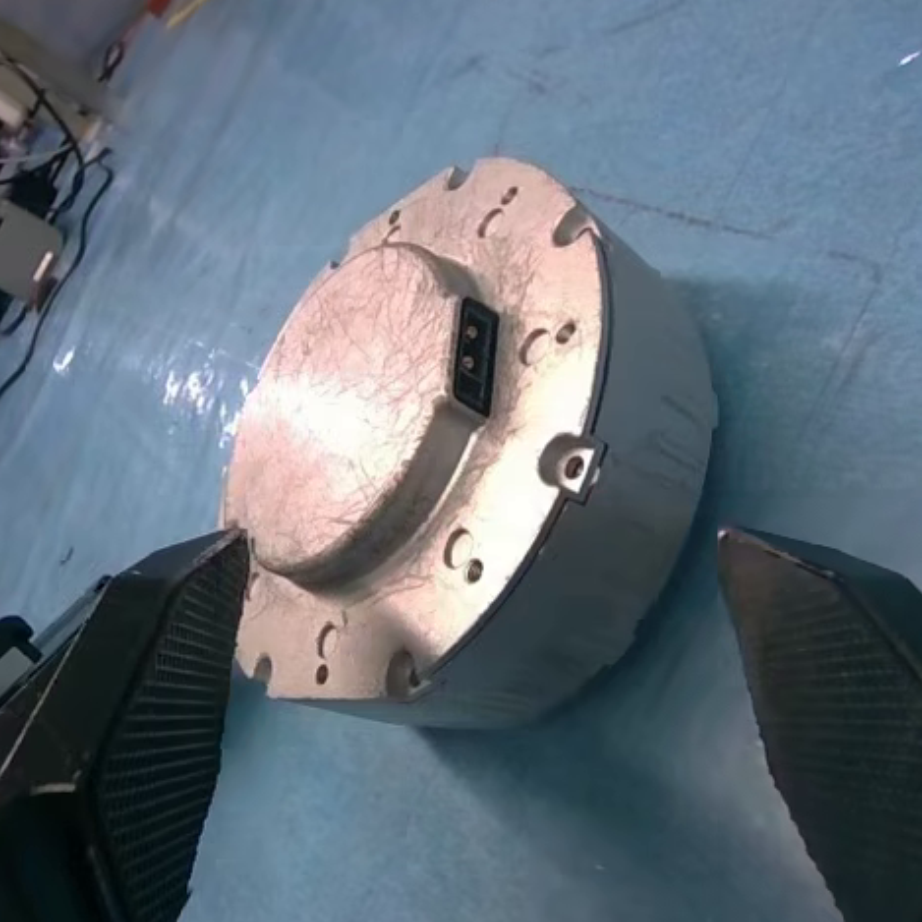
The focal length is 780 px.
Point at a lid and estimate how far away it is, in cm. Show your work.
Position in the image: (382, 407)
Endpoints: (413, 723), (529, 166)
Apparent size = √((529 - 413)² + (723 - 166)²) = 569 px
True size ≈ 8.5 cm
Depth = focal length · true size / apparent size = 780 · 8.5 / 569 = 11.7 cm
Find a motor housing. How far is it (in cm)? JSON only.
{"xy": [600, 565], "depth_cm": 10.3}
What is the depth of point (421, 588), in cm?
10.3
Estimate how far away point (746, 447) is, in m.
0.120
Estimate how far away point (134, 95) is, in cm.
73.4
